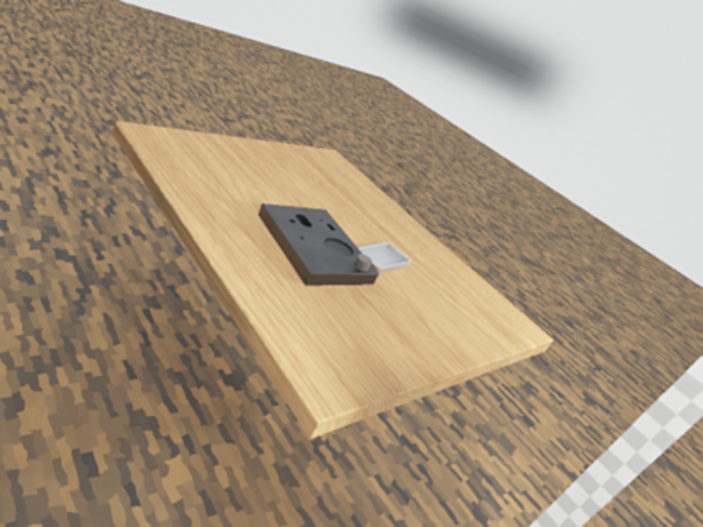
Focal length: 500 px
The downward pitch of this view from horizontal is 28 degrees.
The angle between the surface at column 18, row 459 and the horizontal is 0 degrees.
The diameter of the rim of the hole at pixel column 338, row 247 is 54 mm.
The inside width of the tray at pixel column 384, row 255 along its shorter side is 55 mm.
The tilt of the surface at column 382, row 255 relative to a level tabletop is 2 degrees.
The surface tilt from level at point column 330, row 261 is 2 degrees.
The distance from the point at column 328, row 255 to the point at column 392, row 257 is 172 mm.
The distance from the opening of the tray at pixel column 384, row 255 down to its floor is 8 mm.
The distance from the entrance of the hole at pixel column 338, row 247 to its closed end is 5 mm.
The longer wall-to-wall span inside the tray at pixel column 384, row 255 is 91 mm.
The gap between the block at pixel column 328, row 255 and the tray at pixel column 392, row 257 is 11 mm.
